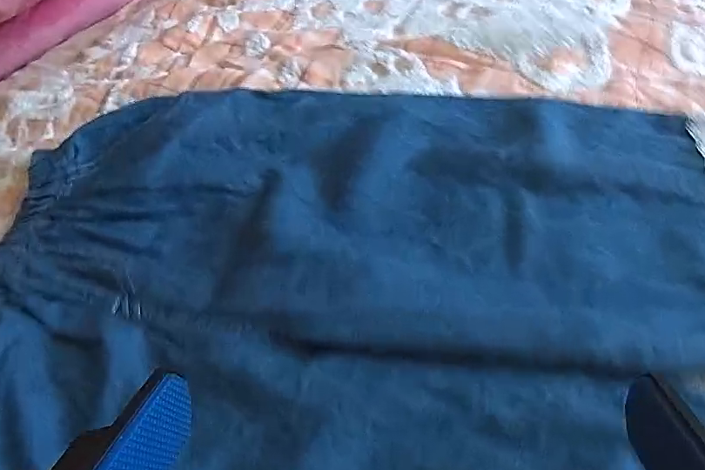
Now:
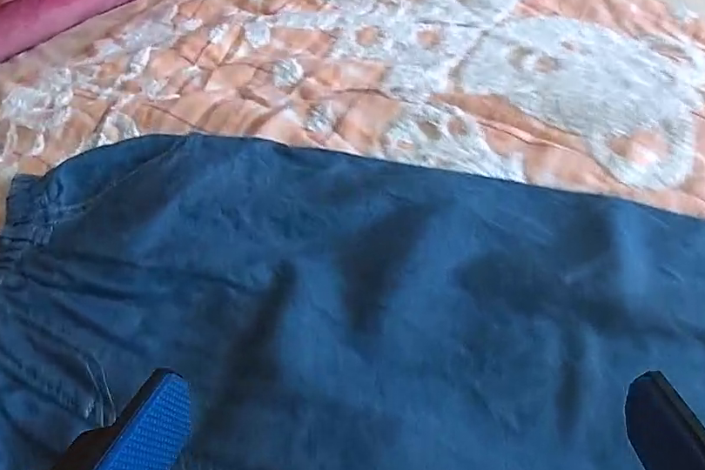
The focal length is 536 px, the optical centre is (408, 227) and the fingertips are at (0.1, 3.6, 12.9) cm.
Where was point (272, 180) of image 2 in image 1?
[254, 115]
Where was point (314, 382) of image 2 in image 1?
[301, 245]
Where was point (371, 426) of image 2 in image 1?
[349, 268]
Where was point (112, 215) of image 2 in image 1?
[125, 159]
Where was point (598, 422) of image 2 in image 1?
[542, 256]
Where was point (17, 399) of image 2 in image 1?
[53, 309]
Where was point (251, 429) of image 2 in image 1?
[252, 286]
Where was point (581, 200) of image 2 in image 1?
[511, 103]
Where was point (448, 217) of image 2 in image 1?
[399, 122]
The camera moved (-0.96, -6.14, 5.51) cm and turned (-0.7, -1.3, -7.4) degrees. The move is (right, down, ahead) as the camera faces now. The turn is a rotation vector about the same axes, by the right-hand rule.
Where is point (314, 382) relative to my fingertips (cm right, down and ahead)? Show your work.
Match in image 1: (301, 245)
Lens distortion: small
With the camera's turn undone = (301, 245) rotated by (0.7, 1.3, 7.4) degrees = (313, 225)
Disparity in y = 225 - 382 = -157 px
Pixels from centre = 225 - 227 = -2 px
Depth = (focal length * move down - pixels from centre * move ahead) / disparity = (536 * (-6.14) - (-2) * 5.51) / (-157) = (-3291.04 - (-11.02)) / (-157) = -3280.02 / (-157) = 20.9 cm
Right of the camera ~ -3.8 cm
Down from the camera ~ 6.3 cm
Offset = (right, down, depth) - fingertips = (-3.8, 6.3, 20.9) - (0.1, 3.6, 12.9) = (-3.9, 2.7, 8.0) cm
Between the fingers? no
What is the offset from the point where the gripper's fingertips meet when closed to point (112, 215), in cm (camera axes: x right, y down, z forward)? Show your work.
Match in image 1: (125, 159)
Lens distortion: too large to triangulate
Depth ~ 24.6 cm
Right of the camera ~ -15.2 cm
Down from the camera ~ -0.6 cm
Offset = (right, down, depth) - fingertips = (-15.2, -0.6, 24.6) - (0.1, 3.6, 12.9) = (-15.3, -4.2, 11.7) cm
Between the fingers? no
